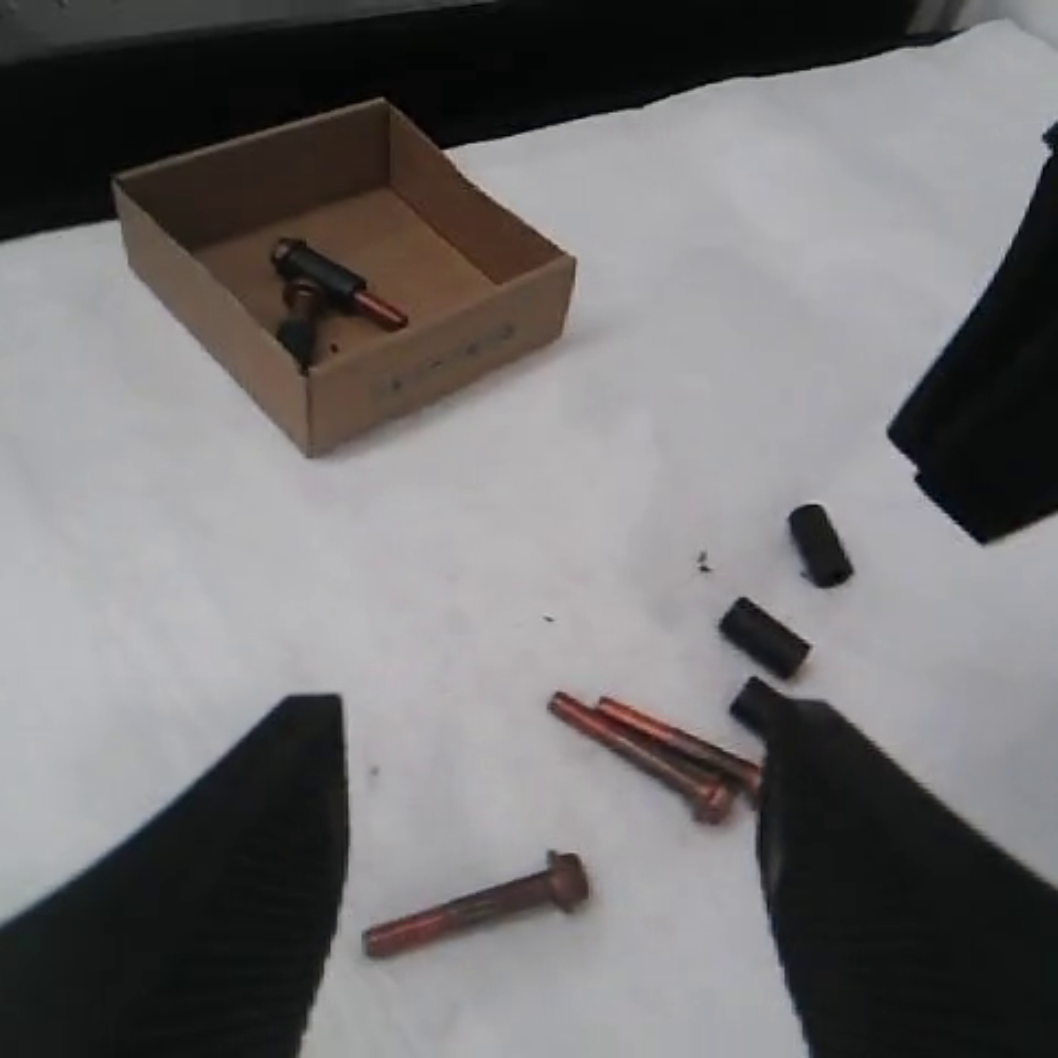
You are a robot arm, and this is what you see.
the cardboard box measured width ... 156 millimetres
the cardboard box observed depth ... 480 millimetres
